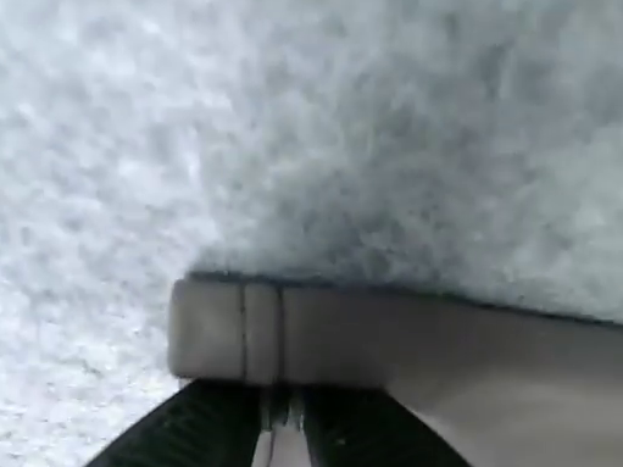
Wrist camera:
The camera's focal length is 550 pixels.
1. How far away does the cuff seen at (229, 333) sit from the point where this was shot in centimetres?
9.9 centimeters
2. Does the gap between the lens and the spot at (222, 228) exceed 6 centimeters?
Yes
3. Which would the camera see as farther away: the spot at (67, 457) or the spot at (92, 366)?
The spot at (67, 457)
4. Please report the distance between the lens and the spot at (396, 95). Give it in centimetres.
6.5 centimeters
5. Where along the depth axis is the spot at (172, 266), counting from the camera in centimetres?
9.1 centimeters
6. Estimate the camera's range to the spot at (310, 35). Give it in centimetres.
6.1 centimeters
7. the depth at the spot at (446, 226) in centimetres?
8.2 centimeters
